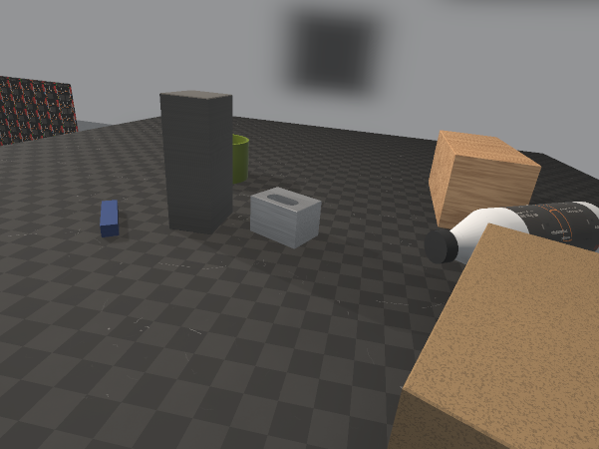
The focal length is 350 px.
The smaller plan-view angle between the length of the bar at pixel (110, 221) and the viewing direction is 27°.
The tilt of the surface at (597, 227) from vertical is 31°.
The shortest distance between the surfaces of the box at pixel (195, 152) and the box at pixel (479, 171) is 10.1 inches.
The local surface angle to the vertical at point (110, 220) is 89°.
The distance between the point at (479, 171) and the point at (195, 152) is 12.4 inches.
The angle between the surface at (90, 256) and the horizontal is 0°.
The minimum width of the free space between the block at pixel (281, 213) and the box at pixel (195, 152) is 1.3 inches.
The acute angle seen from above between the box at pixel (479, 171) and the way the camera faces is 14°.
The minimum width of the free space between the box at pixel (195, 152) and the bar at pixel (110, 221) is 1.8 inches.
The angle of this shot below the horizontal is 25°.
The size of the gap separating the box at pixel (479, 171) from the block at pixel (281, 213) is 6.3 inches.
